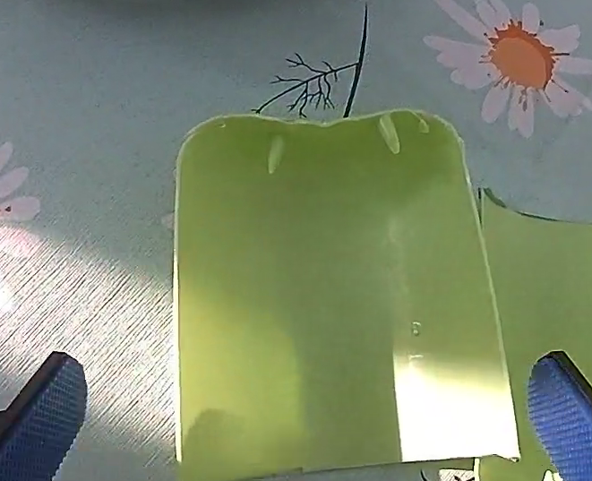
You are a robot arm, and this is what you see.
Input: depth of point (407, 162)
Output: about 129mm
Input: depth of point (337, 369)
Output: about 140mm
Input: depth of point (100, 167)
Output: about 152mm
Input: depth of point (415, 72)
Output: about 171mm
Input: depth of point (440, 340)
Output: about 130mm
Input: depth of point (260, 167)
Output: about 126mm
